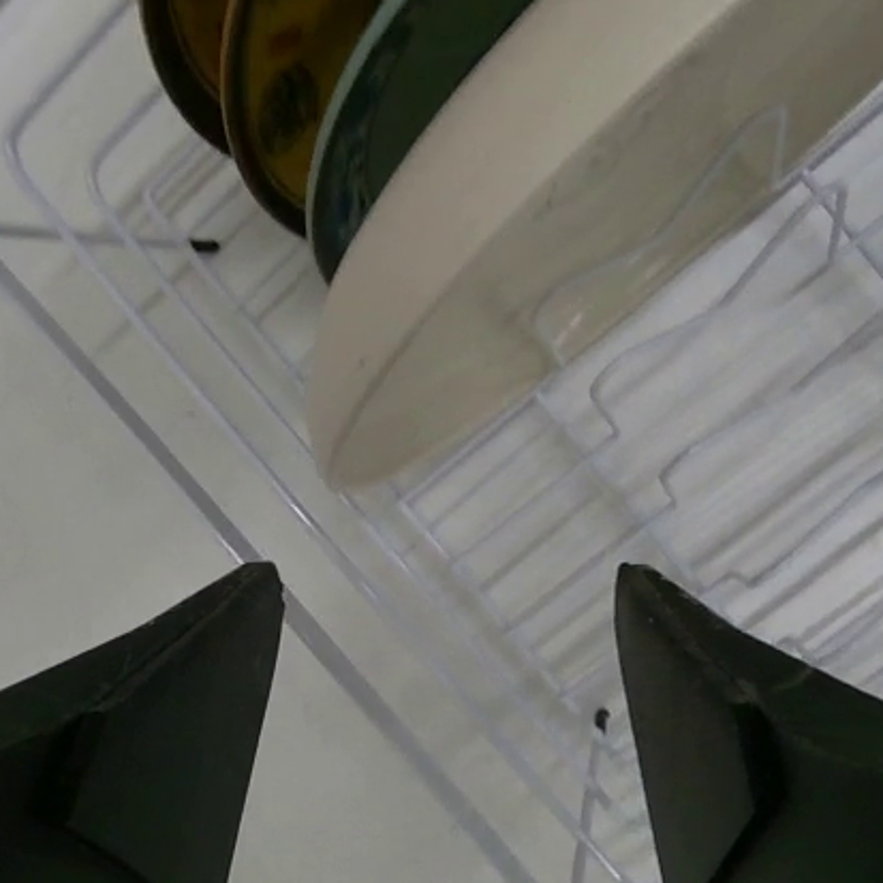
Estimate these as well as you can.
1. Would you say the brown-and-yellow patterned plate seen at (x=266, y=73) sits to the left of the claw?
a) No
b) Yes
b
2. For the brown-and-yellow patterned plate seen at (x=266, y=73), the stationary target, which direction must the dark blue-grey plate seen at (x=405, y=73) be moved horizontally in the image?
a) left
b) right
a
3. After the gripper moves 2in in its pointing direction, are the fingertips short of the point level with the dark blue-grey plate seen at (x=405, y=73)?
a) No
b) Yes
b
